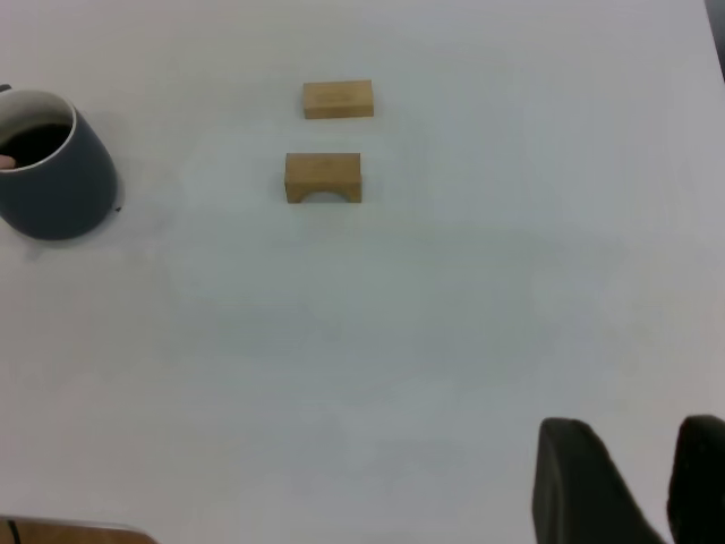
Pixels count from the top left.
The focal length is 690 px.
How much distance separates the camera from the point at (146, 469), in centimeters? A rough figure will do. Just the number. 43
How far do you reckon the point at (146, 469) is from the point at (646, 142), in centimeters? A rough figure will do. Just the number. 44
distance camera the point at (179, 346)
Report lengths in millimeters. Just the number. 464
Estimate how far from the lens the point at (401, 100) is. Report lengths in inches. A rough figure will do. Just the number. 22
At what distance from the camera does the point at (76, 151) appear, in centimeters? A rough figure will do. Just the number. 48
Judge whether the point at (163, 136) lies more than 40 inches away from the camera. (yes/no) No
